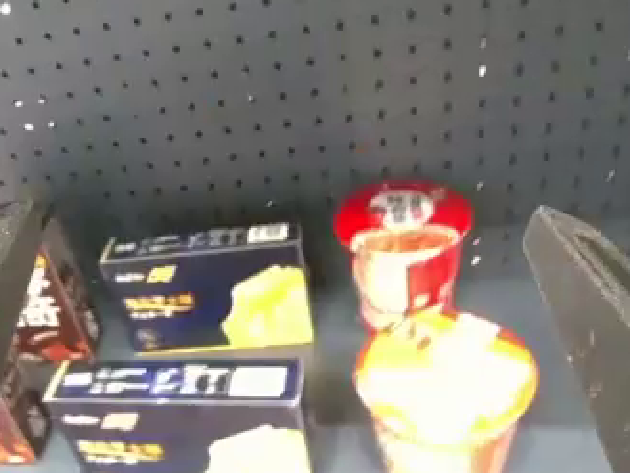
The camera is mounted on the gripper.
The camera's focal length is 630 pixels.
- How far back from the lens is pixel (x=510, y=213)?
(A) 54.0 centimeters (B) 19.1 centimeters (C) 32.1 centimeters
- A
- Answer this for the image: pixel (x=472, y=293) closer to the camera than pixel (x=184, y=92)?
(A) No (B) Yes
- A
- Give me the difference in range between pixel (x=293, y=100) and pixel (x=112, y=460), the first being farther.
(A) 9.3 centimeters (B) 4.7 centimeters
- A
